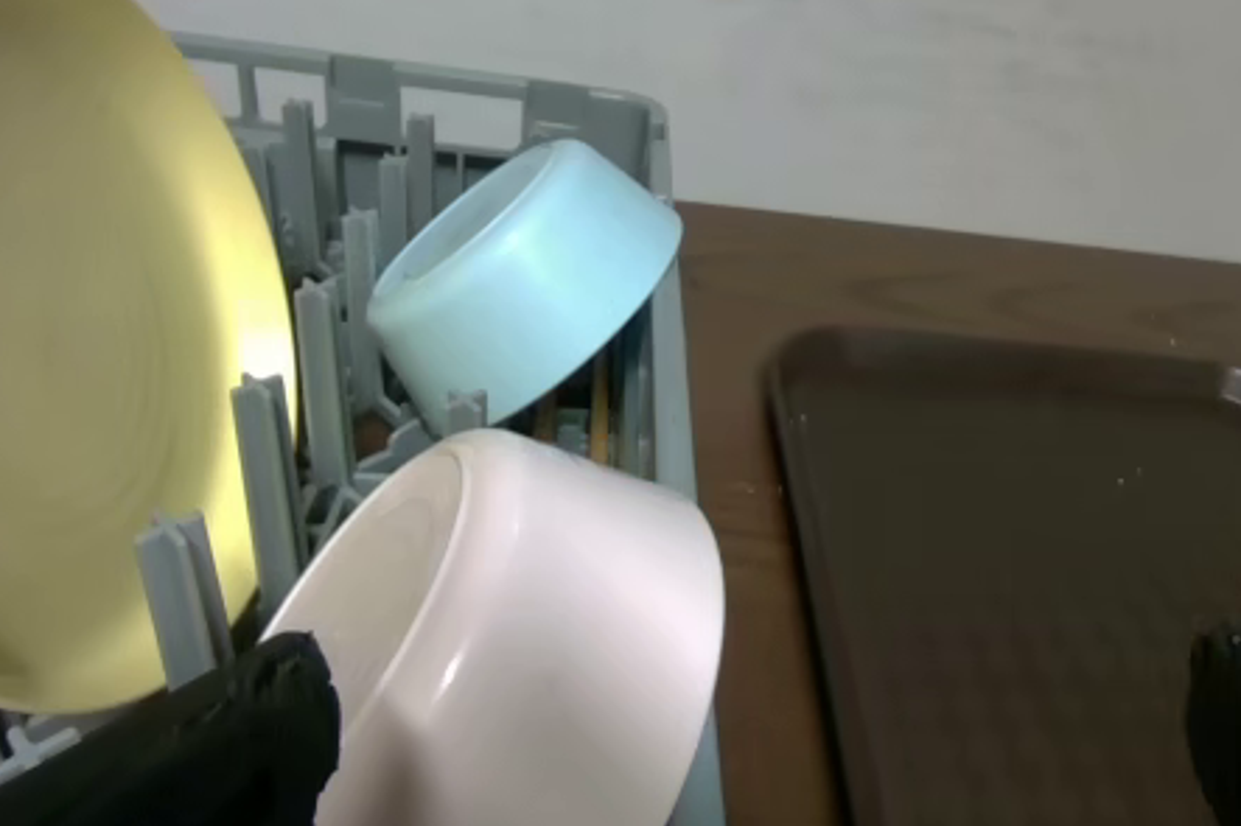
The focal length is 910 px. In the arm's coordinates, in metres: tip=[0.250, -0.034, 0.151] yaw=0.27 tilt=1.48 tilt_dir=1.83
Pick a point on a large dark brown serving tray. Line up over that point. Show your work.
Large dark brown serving tray: pixel (1063, 499)
Going straight down, the gripper lands: below the picture
Offset right in the picture ~ 0.162 m
Offset up in the picture ~ 0.232 m
Picture right, in the arm's axes = (cos(yaw), sin(yaw)) = (cos(0.27), sin(0.27)) = (0.964, 0.267)
Picture up, in the arm's axes = (-sin(yaw), cos(yaw)) = (-0.267, 0.964)
Move = offset right * picture right + offset up * picture up = 0.162 * (0.964, 0.267) + 0.232 * (-0.267, 0.964) = (0.094, 0.267) m
Goal = tip + move = (0.250, -0.034) + (0.094, 0.267) = (0.344, 0.233) m
Distance to move = sqrt(0.094**2 + 0.267**2) = 0.283 m
Lined up before moving (within 0.02 m)? 0.283 >= 0.02, so no
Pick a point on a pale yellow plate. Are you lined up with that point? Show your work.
Pale yellow plate: pixel (65, 303)
Going straight down, the gripper lands: below the picture
Offset right in the picture ~ -0.167 m
Offset up in the picture ~ 0.140 m
Picture right, in the arm's axes = (cos(yaw), sin(yaw)) = (cos(0.27), sin(0.27)) = (0.964, 0.267)
Picture up, in the arm's axes = (-sin(yaw), cos(yaw)) = (-0.267, 0.964)
Move = offset right * picture right + offset up * picture up = -0.167 * (0.964, 0.267) + 0.140 * (-0.267, 0.964) = (-0.198, 0.090) m
Goal = tip + move = (0.250, -0.034) + (-0.198, 0.090) = (0.052, 0.056) m
Distance to move = sqrt((-0.198)**2 + 0.090**2) = 0.217 m
Lined up (within 0.02 m)? 0.217 >= 0.02, so no
